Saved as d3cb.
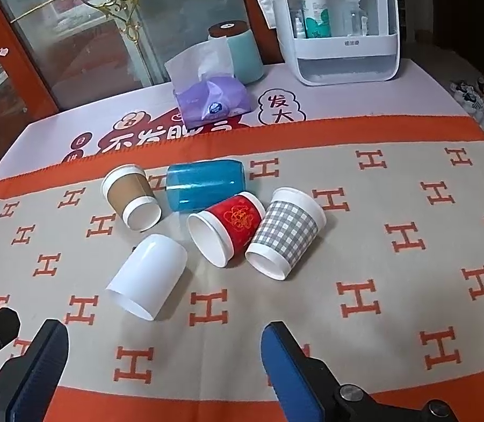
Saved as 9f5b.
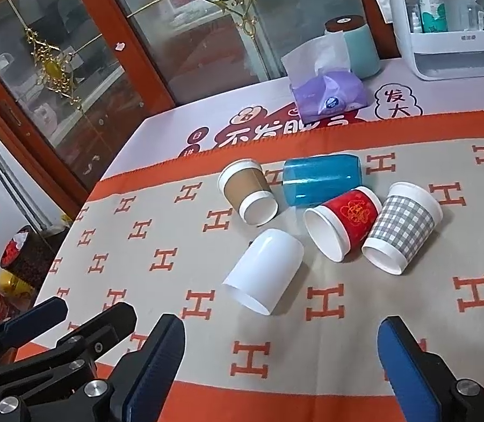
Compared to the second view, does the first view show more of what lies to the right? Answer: Yes.
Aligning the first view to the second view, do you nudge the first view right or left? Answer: Right.
